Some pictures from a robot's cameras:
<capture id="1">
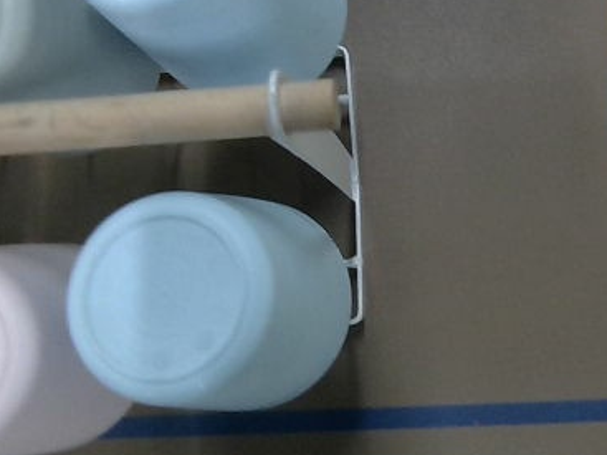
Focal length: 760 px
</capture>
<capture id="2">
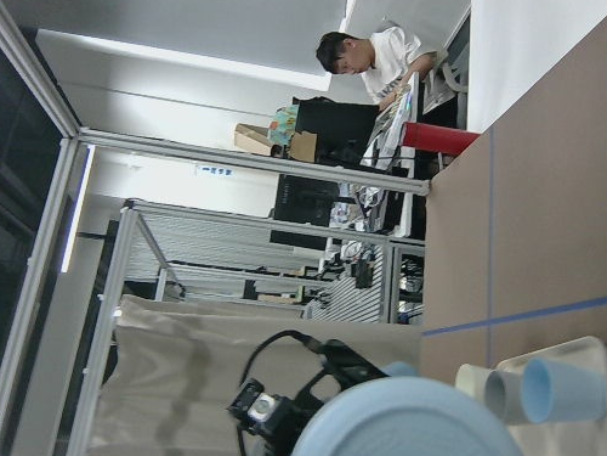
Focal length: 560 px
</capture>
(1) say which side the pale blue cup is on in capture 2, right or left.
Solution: Right.
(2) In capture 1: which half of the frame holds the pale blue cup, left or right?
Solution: Left.
